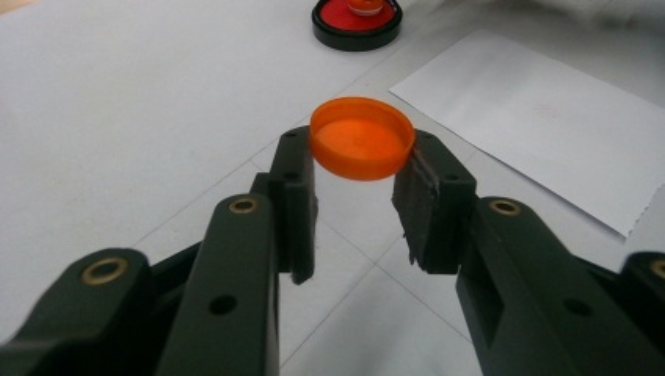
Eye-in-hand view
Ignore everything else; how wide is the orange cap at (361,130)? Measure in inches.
1.3 inches wide.
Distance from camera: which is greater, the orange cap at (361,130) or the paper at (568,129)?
The farther one is the paper.
